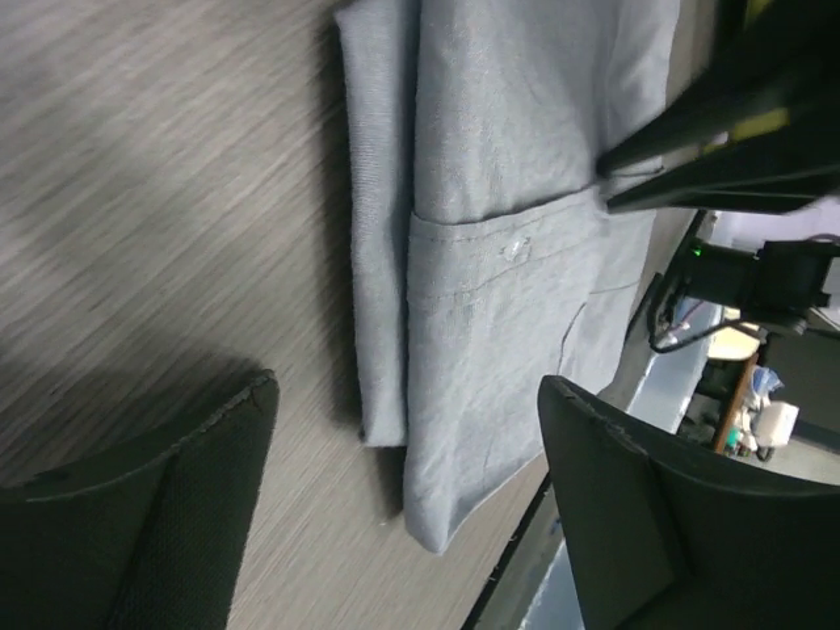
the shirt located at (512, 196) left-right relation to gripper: right
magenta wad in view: N
